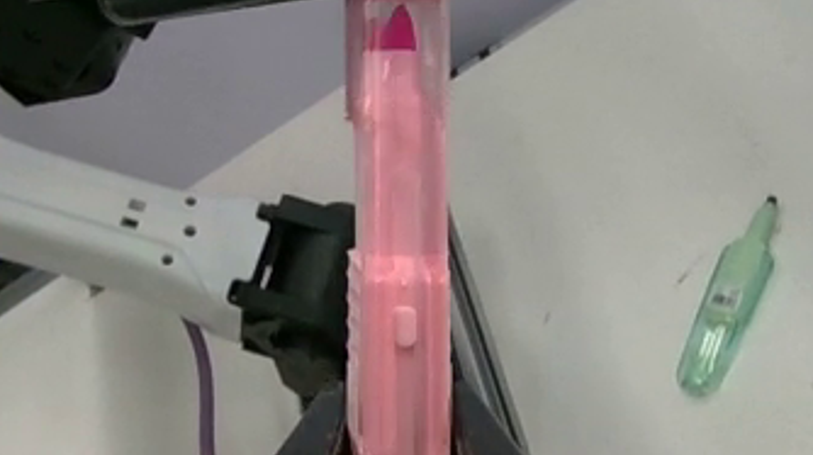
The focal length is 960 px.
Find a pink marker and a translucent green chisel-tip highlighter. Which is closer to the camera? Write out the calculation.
Pink marker: at (400, 30), depth: about 11.6 cm
Translucent green chisel-tip highlighter: at (741, 276), depth: about 49.4 cm
Depths: 11.6 < 49.4
Answer: pink marker
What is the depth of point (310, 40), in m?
0.740
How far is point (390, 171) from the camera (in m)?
0.117
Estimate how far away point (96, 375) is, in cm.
76.7
